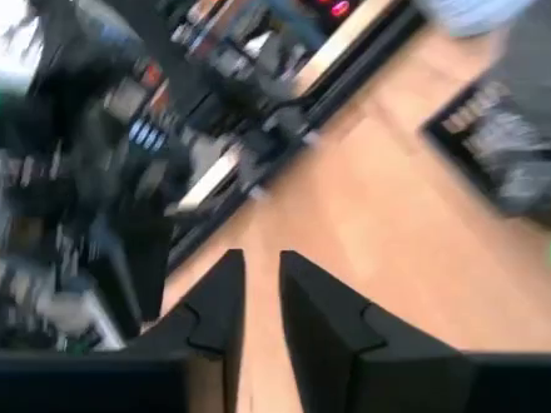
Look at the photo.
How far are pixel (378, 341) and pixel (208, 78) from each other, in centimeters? 46.3 cm
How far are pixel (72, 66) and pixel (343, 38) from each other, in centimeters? 45.2 cm
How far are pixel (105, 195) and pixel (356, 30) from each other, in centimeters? 48.6 cm
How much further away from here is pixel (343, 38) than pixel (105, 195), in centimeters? 37.1 cm
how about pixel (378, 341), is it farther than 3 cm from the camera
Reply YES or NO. YES
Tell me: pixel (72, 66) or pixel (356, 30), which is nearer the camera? pixel (72, 66)
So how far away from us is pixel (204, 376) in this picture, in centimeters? 3.5 cm
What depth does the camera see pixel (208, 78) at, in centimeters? 48.2 cm
